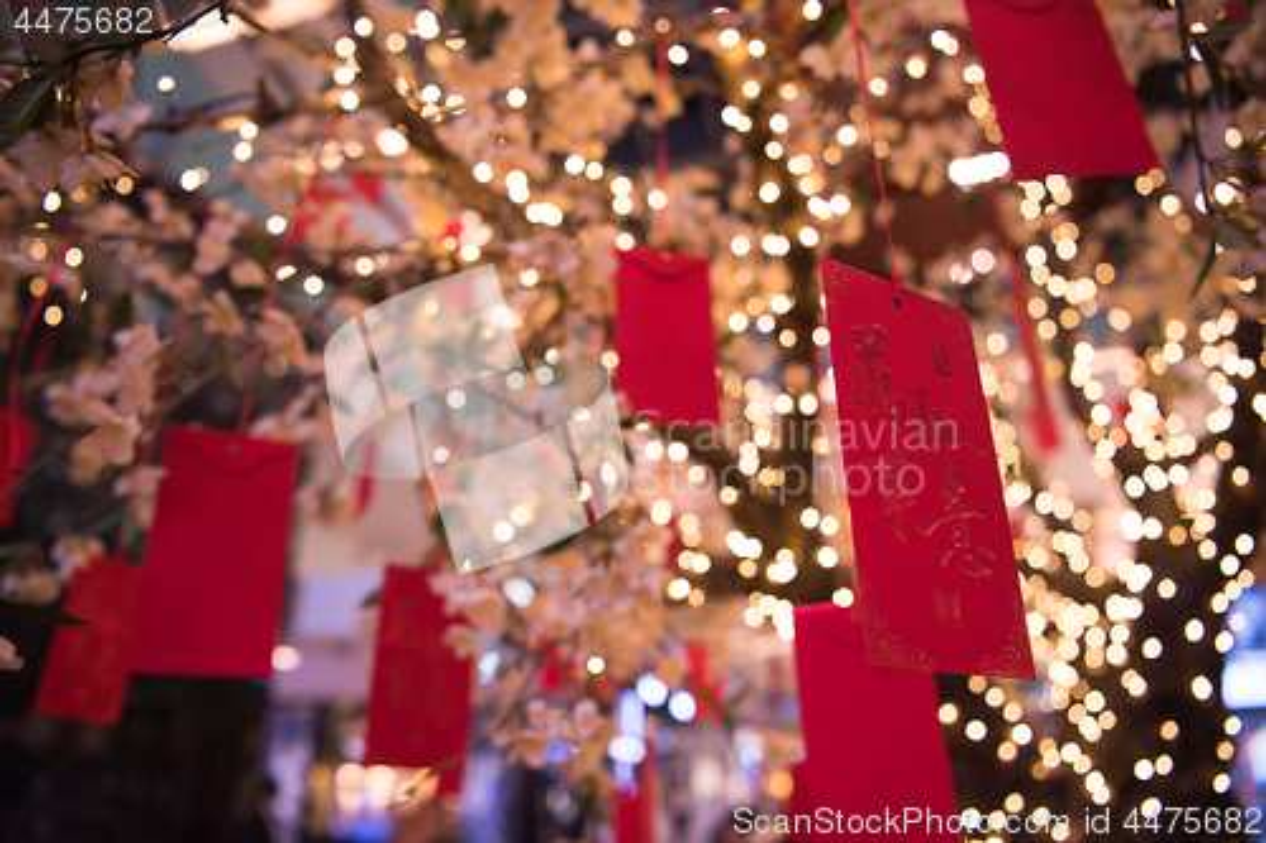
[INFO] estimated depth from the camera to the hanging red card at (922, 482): 0.361 metres.
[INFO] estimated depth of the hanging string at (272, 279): 0.514 metres.
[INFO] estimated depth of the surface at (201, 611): 0.434 metres.
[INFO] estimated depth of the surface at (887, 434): 0.359 metres.
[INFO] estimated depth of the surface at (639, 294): 0.469 metres.
